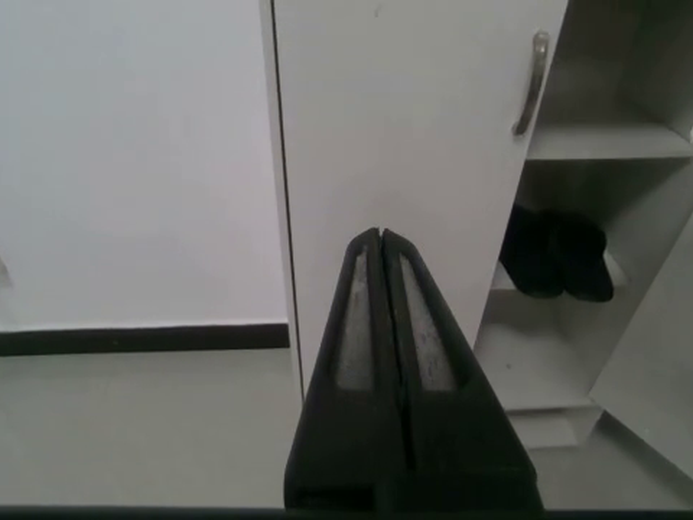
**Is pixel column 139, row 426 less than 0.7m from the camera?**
No.

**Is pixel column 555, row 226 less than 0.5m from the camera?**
No.

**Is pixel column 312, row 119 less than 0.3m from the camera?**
No.

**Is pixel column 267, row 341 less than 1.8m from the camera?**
Yes.

